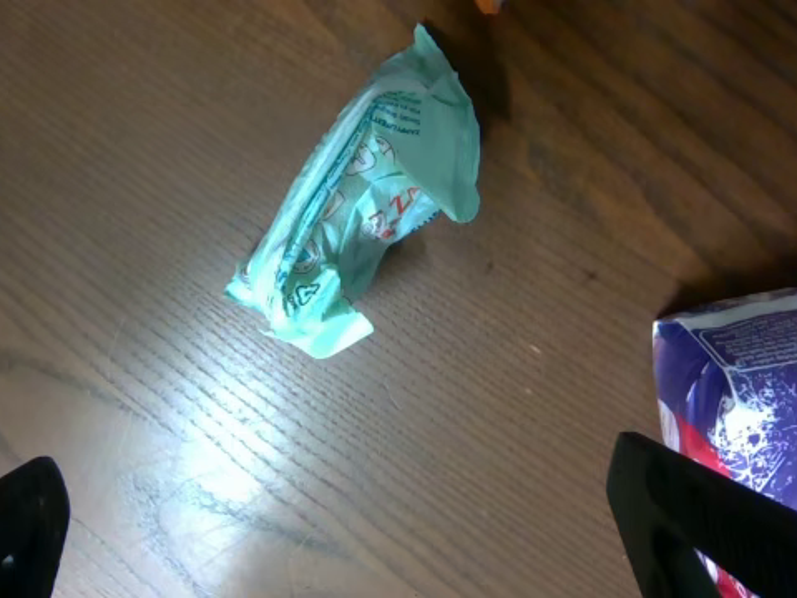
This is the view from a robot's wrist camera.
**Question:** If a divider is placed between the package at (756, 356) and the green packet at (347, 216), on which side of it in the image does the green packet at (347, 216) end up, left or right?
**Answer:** Left.

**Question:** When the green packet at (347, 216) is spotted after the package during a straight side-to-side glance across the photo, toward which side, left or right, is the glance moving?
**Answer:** Left.

